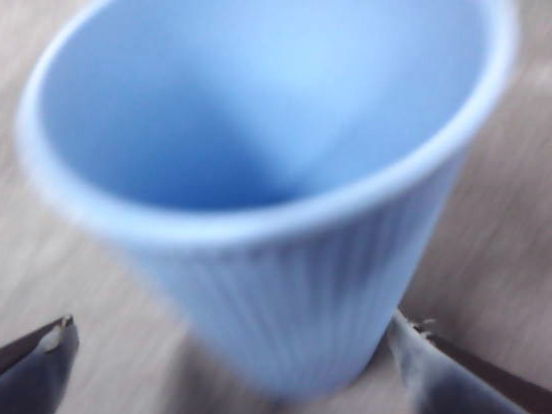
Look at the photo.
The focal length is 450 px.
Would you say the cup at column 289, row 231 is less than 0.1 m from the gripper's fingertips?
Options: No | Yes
Yes
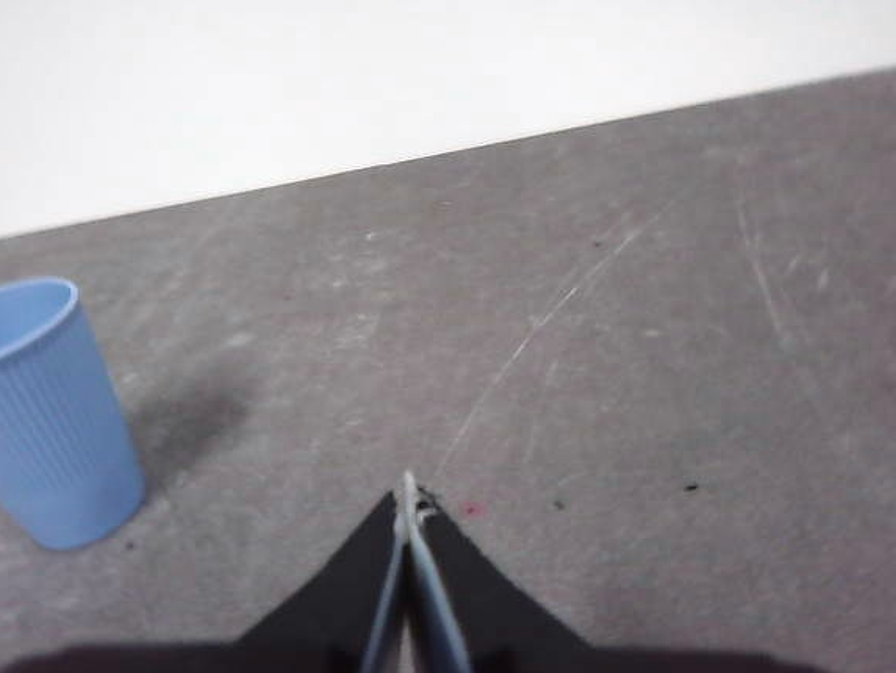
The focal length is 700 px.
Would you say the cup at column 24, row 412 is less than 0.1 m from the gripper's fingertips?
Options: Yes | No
No
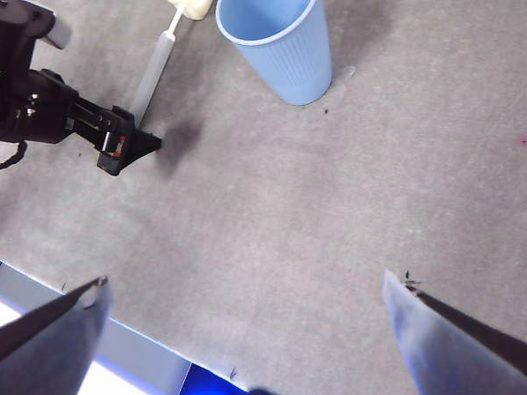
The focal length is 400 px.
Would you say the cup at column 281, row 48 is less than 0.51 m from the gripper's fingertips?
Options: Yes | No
Yes
